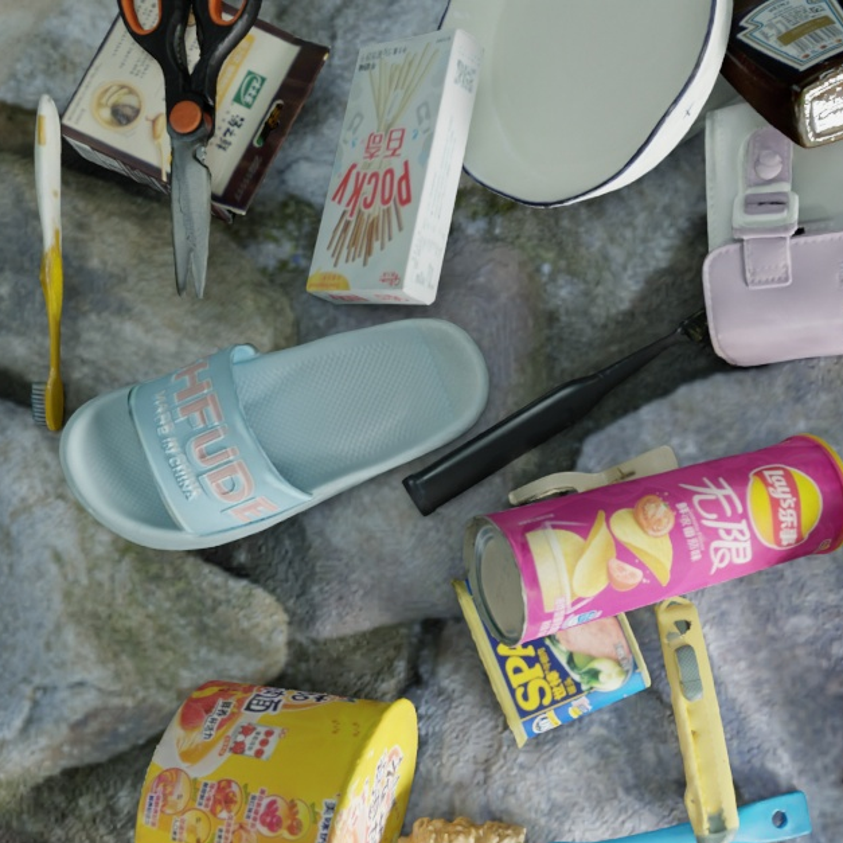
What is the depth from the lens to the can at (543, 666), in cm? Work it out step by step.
Edges: (456, 580), (524, 743)
Actual size across the line of sight ≈ 10.1 cm
Size in pixels = sqrt((524 - 456)^2 + (743 - 580)^2) = 177 px
Focal length ≈ 1230 px
Depth = focal length * actual size / size in pixels = 1230 * 10.1 / 177 = 70.2 cm
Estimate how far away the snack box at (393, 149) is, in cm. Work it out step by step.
Edges: (427, 34), (367, 304)
Actual size across the line of sight ≈ 16.1 cm
Size in pixels = sqrt((427 - 367)^2 + (304 - 34)^2) = 277 px
Depth = focal length * actual size / size in pixels = 1230 * 16.1 / 277 = 71.5 cm
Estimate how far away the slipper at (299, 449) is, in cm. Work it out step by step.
Edges: (77, 501), (480, 352)
Actual size across the line of sight ≈ 24.4 cm
Size in pixels = sqrt((480 - 77)^2 + (501 - 352)^2) = 430 px
Depth = focal length * actual size / size in pixels = 1230 * 24.4 / 430 = 69.8 cm
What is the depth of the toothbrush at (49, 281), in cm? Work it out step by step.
Edges: (49, 96), (49, 429)
Actual size across the line of sight ≈ 19.2 cm
Size in pixels = 429 - 96 = 333 px
Depth = focal length * actual size / size in pixels = 1230 * 19.2 / 333 = 70.9 cm
